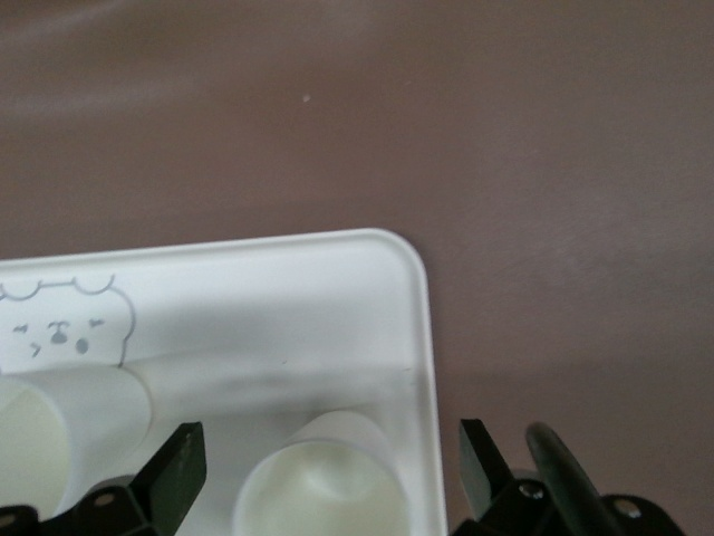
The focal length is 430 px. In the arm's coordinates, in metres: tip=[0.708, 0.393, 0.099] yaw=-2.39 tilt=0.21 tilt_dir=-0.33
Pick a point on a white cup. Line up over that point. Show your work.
White cup: at (330, 482)
Where the gripper would land: (356, 379)
Error right in the image ≈ -0.016 m
Error up in the image ≈ -0.061 m
Image right, in the arm's axes = (cos(yaw), sin(yaw)) = (cos(-2.39), sin(-2.39)) = (-0.731, -0.683)
Image up, in the arm's axes = (-sin(yaw), cos(yaw)) = (0.683, -0.731)
Move = error right × image right + error up × image up = -0.016 × (-0.731, -0.683) + (-0.061) × (0.683, -0.731) = (-0.030, 0.056) m
New position = tip + move = (0.708, 0.393) + (-0.030, 0.056) = (0.678, 0.449) m
Distance to move = √((-0.030)² + 0.056²) = 0.064 m
Lined up before moving (within 0.02 m)? 0.064 ≥ 0.02, so no
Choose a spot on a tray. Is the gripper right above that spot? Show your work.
Tray: at (304, 326)
Where the gripper would land: (356, 379)
Error right in the image ≈ -0.032 m
Error up in the image ≈ 0.032 m
Image right, in the arm's axes = (cos(yaw), sin(yaw)) = (cos(-2.39), sin(-2.39)) = (-0.731, -0.683)
Image up, in the arm's axes = (-sin(yaw), cos(yaw)) = (0.683, -0.731)
Move = error right × image right + error up × image up = -0.032 × (-0.731, -0.683) + 0.032 × (0.683, -0.731) = (0.045, -0.002) m
New position = tip + move = (0.708, 0.393) + (0.045, -0.002) = (0.753, 0.391) m
Distance to move = √(0.045² + (-0.002)²) = 0.045 m
Lined up (within 0.02 m)? 0.045 ≥ 0.02, so no
